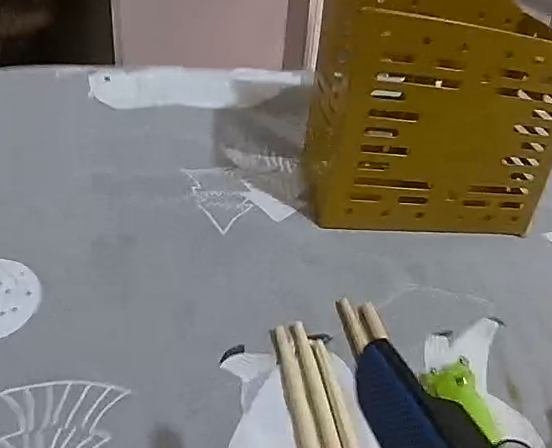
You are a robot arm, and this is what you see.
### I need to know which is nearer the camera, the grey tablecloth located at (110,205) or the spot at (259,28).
the grey tablecloth located at (110,205)

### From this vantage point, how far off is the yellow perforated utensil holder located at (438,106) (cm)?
26.5 centimeters

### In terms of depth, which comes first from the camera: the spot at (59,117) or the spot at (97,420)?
the spot at (97,420)

